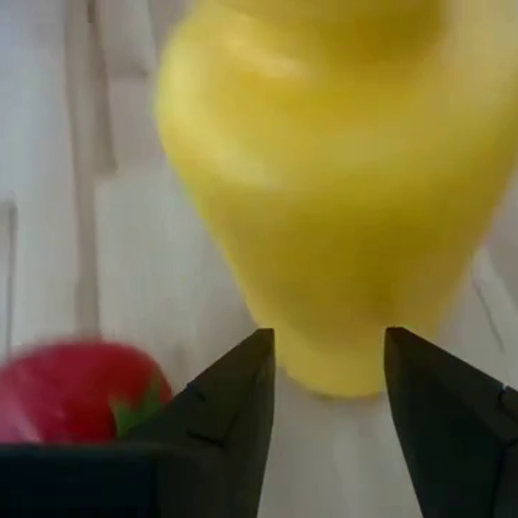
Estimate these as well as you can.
Question: Need to align with the red strawberry at (56, 396): what's my horizontal and vertical correction, in mm? No need to be exact.
Answer: 82 millimetres to the left / 32 millimetres down.

Question: Compute the depth of the red strawberry at (56, 396) in camera coordinates. [mm] No need to be exact.
Answer: About 142 millimetres.

